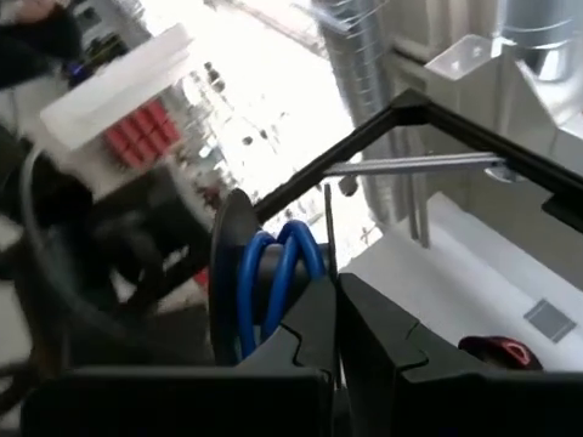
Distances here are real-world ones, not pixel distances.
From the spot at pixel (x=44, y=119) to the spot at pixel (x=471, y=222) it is 16.7 feet.
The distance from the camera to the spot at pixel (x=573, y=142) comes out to 5.2 feet.
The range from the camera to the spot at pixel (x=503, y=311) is 10.9 feet.
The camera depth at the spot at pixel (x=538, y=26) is 4.6 feet.
